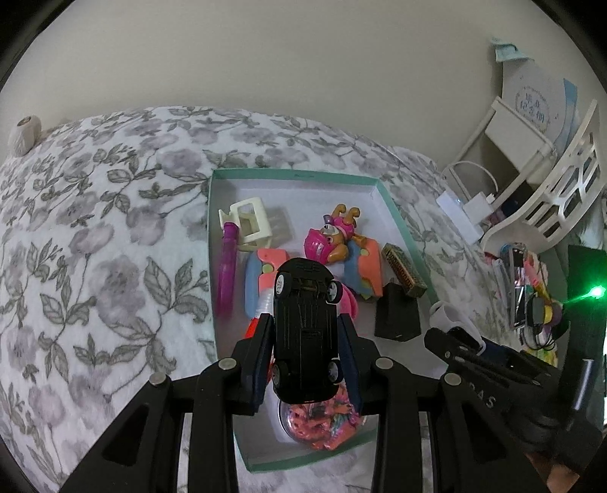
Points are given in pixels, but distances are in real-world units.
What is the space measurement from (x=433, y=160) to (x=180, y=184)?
0.587 meters

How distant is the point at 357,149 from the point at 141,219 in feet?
1.265

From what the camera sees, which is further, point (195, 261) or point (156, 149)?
point (156, 149)

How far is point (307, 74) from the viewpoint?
35.2 centimetres

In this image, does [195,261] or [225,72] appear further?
[225,72]

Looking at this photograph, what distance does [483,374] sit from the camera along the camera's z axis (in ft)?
0.287

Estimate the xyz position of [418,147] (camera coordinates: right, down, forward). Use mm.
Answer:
(300, -295, 501)

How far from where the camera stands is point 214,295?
0.578 ft

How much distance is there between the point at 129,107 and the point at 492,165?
1034 mm

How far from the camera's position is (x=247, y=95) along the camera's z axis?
378mm

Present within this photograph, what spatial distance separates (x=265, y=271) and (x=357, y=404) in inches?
6.01

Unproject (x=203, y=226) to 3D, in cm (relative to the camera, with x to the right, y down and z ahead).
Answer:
(-10.7, -3.7, 23.4)

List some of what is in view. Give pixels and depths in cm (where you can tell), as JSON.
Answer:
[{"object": "floral bedspread", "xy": [95, 246]}, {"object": "black toy car", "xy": [305, 334], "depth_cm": 10.3}]

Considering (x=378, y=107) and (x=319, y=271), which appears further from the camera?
(x=378, y=107)

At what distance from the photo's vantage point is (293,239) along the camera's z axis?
0.253 meters

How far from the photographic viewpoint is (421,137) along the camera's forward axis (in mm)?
475

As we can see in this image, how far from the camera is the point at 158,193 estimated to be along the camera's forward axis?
0.781 feet

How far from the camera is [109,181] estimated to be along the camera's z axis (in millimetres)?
226
